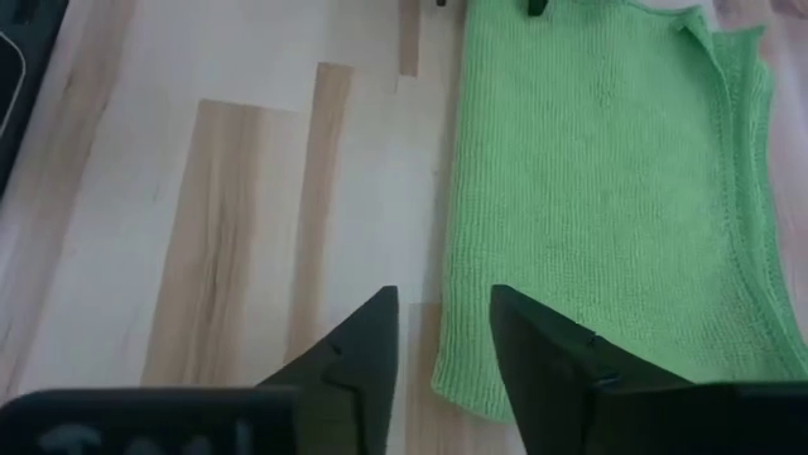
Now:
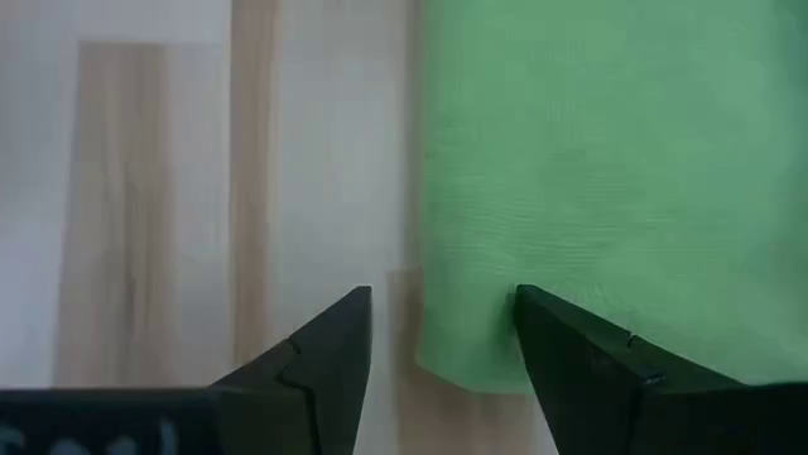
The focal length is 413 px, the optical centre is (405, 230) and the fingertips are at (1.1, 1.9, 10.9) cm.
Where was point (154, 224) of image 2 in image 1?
[237, 243]
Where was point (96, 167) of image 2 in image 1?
[198, 193]
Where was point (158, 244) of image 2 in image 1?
[238, 260]
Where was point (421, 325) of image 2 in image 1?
[436, 353]
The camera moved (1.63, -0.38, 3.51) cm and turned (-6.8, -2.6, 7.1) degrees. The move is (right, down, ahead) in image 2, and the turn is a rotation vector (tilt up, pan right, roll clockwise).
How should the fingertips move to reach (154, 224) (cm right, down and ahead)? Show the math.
Same point in image 1: (237, 243)
Lens distortion: small
Corrected for the turn = (237, 243) rotated by (6.8, 2.6, -7.1) degrees = (258, 213)
Disparity in x = 258 - 154 = 104 px
Pixels from centre = 258 - 405 = -147 px
Depth = (focal length × move right - pixels from centre × move ahead) / disparity = (413 × 1.63 - (-147) × 3.51) / 104 = (673.19 - (-515.97)) / 104 = 1189.16 / 104 = 11.4 cm
Right of the camera = (x - centre x) × depth / focal length = (154 - 405) × 11.4 / 413 = -6.9 cm
Down from the camera = (y - centre y) × depth / focal length = (224 - 230) × 11.4 / 413 = -0.2 cm
Offset = (right, down, depth) - fingertips = (-6.9, -0.2, 11.4) - (1.1, 1.9, 10.9) = (-8.0, -2.1, 0.5) cm
Between the fingers? no
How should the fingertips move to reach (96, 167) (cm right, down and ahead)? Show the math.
Same point in image 1: (198, 193)
Lens distortion: small
Corrected for the turn = (198, 193) rotated by (6.8, 2.6, -7.1) degrees = (212, 169)
Disparity in x = 212 - 96 = 116 px
Pixels from centre = 212 - 405 = -193 px
Depth = (focal length × move right - pixels from centre × move ahead) / disparity = (413 × 1.63 - (-193) × 3.51) / 116 = (673.19 - (-677.43)) / 116 = 1350.62 / 116 = 11.6 cm
Right of the camera = (x - centre x) × depth / focal length = (96 - 405) × 11.6 / 413 = -8.7 cm
Down from the camera = (y - centre y) × depth / focal length = (167 - 230) × 11.6 / 413 = -1.8 cm
Offset = (right, down, depth) - fingertips = (-8.7, -1.8, 11.6) - (1.1, 1.9, 10.9) = (-9.8, -3.7, 0.7) cm
Between the fingers? no
